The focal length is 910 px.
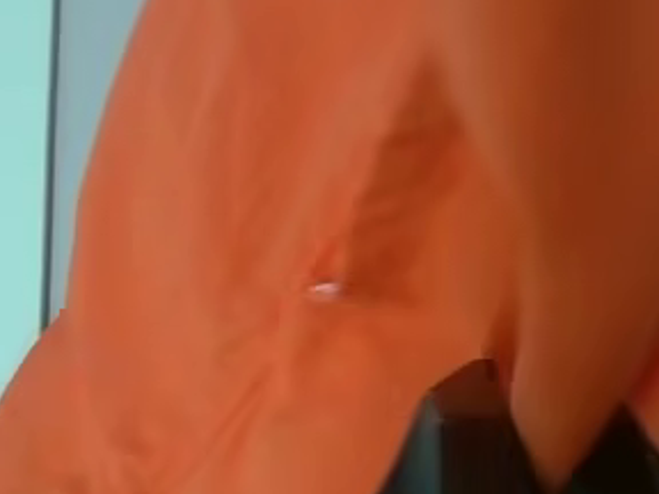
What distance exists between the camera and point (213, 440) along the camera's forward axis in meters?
0.179

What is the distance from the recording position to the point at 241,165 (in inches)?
6.76

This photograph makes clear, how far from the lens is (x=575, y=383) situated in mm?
73

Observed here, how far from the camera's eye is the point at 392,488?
0.071m

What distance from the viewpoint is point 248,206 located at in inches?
6.68

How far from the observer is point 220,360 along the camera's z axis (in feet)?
0.576

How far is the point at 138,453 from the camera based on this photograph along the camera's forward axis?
0.196 meters
